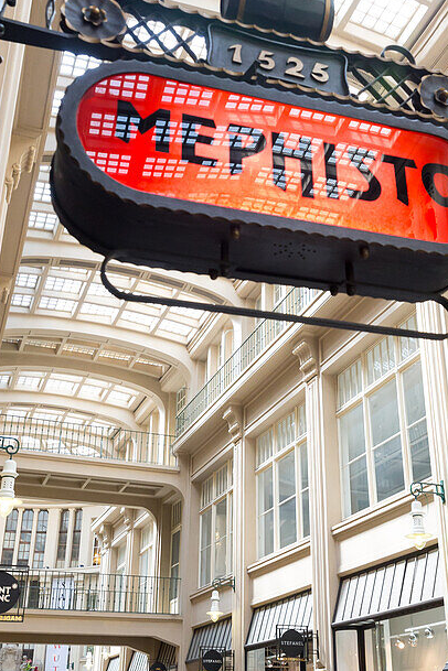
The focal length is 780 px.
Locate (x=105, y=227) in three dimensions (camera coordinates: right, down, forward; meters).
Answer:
(-0.36, -0.33, 2.45)

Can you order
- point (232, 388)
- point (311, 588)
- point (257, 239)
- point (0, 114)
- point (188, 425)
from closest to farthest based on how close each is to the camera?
point (257, 239), point (0, 114), point (311, 588), point (232, 388), point (188, 425)

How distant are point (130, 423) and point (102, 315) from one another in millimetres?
7042

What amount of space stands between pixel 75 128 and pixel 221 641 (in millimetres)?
17971

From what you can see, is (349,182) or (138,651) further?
(138,651)

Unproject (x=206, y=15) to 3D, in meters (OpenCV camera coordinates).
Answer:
(-0.06, -1.11, 2.79)

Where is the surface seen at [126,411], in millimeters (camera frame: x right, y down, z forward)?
(-3591, 2843, 29137)

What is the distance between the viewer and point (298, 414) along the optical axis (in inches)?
666

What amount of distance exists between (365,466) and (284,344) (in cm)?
352

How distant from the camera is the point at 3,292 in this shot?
13.9 metres

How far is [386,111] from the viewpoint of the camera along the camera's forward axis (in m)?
2.80

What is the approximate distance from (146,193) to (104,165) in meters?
0.16

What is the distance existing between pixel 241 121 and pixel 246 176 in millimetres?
207

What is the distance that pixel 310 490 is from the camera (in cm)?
1474

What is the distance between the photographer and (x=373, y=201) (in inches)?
106

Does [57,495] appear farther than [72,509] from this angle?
No

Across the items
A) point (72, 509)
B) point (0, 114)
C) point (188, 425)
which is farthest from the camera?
point (72, 509)

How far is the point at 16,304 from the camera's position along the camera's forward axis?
22.9 m

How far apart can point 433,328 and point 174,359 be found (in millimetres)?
12623

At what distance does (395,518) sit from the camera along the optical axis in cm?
1222

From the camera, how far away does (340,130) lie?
8.94ft

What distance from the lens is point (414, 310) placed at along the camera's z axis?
12.7m

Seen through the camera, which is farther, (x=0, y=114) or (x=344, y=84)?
(x=0, y=114)
